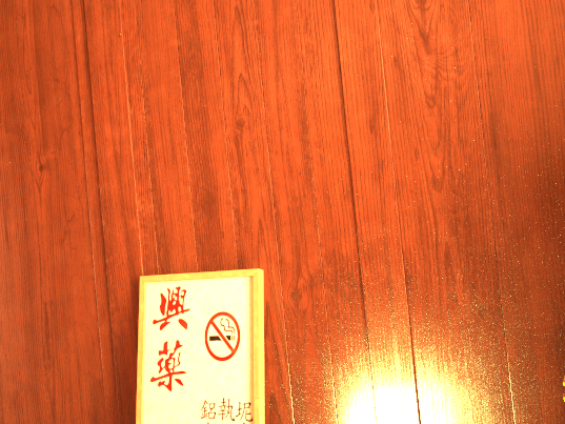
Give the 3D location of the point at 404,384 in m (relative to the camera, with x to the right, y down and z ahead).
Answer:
(0.34, 0.49, 2.68)

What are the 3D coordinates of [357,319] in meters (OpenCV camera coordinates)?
(0.21, 0.31, 2.72)

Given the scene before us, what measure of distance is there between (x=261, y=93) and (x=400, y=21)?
462mm

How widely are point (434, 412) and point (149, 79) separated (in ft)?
4.27

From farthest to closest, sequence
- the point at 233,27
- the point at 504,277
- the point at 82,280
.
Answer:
the point at 82,280 > the point at 233,27 > the point at 504,277

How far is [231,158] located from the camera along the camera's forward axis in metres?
2.81

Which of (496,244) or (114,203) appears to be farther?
(114,203)

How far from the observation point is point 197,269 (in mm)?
2856

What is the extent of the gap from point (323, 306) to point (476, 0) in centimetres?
98

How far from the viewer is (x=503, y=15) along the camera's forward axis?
257cm

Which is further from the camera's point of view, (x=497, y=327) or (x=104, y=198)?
(x=104, y=198)

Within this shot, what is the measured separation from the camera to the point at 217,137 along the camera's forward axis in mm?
2820

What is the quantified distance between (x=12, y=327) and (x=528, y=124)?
175 centimetres

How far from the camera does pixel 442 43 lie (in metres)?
2.62

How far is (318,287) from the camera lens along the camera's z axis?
2753 millimetres

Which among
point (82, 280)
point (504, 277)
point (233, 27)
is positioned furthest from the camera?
point (82, 280)

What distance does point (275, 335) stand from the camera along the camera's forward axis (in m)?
2.79

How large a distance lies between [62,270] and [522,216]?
144cm

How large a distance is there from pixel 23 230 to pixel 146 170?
0.48m

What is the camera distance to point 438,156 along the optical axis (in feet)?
8.66

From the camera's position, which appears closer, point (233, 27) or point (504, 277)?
point (504, 277)

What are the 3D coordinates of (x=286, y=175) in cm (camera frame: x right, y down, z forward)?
(1, -11, 276)

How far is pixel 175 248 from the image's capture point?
287cm
